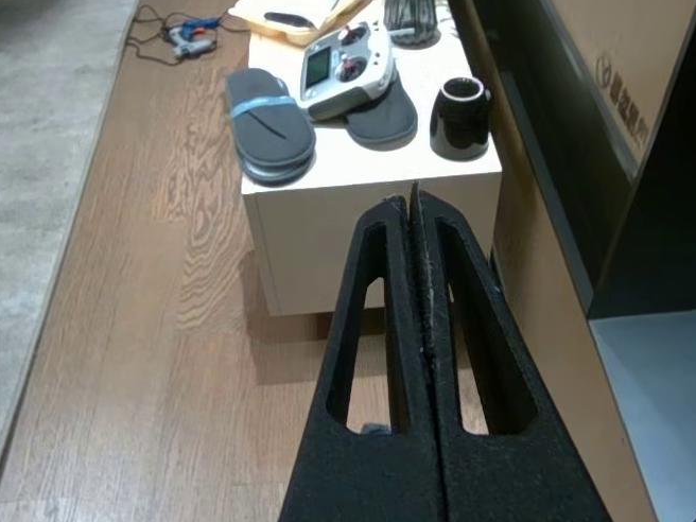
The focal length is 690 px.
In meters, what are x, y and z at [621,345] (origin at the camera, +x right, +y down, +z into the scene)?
(0.320, 0.098, 0.805)

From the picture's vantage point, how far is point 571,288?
89.6cm

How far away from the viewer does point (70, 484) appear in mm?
1105

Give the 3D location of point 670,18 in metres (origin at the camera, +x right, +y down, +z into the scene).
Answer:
(0.292, -0.221, 0.608)

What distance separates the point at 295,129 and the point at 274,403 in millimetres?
481

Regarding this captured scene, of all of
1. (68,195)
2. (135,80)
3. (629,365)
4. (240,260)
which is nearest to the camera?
(629,365)

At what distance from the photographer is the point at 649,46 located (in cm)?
64.8

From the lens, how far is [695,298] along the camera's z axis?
32.14 inches

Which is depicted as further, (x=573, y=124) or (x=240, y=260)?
(x=240, y=260)

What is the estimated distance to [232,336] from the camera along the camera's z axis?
4.206 feet

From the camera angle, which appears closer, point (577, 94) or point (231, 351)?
point (577, 94)

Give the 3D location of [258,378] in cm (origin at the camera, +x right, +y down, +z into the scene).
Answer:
(-16.3, 20.4, 121.9)

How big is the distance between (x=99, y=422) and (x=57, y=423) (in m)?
0.072

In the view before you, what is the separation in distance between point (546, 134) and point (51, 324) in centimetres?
97.6

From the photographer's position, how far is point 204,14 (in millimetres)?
2046

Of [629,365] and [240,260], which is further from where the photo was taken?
[240,260]

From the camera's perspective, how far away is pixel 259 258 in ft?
3.480

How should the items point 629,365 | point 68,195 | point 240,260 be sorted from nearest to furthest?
point 629,365, point 240,260, point 68,195

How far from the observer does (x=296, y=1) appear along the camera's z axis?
3.895 feet

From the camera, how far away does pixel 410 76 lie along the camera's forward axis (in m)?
1.125

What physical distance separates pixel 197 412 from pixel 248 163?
18.26 inches

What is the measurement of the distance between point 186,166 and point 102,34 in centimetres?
68.6

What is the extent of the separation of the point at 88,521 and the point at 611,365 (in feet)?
2.662
